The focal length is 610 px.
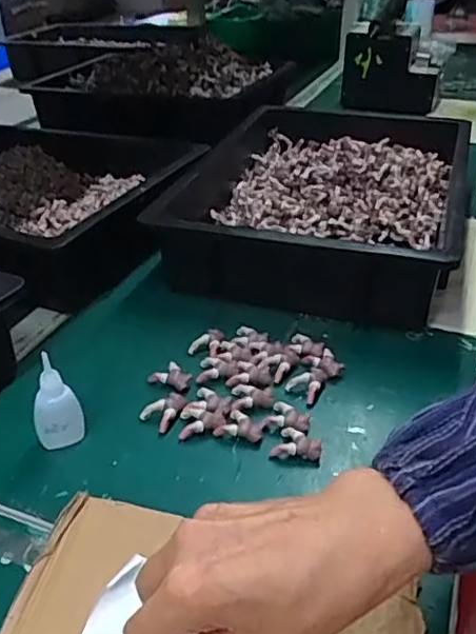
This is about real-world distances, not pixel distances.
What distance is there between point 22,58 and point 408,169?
42.49 inches

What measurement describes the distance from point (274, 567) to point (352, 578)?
0.034 metres

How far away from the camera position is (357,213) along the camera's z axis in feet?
2.459

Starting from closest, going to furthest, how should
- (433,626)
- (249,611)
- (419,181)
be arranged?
(249,611) → (433,626) → (419,181)

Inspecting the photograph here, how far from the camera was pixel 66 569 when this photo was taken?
0.371 meters

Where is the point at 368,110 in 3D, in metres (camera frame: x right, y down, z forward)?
(0.268, -0.426, 1.256)

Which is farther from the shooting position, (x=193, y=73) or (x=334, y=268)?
(x=193, y=73)

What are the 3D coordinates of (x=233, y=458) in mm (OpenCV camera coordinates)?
(-4, 108, 470)

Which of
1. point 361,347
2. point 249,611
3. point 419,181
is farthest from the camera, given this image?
point 419,181

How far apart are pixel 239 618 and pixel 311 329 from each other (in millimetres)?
372

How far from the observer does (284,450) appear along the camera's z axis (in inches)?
18.30

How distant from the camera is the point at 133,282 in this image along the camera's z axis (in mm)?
652

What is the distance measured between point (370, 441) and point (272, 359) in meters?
0.114

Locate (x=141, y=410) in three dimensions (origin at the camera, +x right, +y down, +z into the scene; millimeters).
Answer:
(-80, 77, 509)

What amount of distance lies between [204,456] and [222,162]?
0.487m

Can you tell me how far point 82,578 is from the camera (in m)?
0.368

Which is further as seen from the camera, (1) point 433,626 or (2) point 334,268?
(2) point 334,268

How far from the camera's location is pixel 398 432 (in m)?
0.325

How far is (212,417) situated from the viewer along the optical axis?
1.603ft

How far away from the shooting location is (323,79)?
1435mm

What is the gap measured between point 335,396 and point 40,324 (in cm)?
30.1

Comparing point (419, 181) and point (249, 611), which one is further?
point (419, 181)

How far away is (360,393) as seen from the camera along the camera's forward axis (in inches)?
20.84
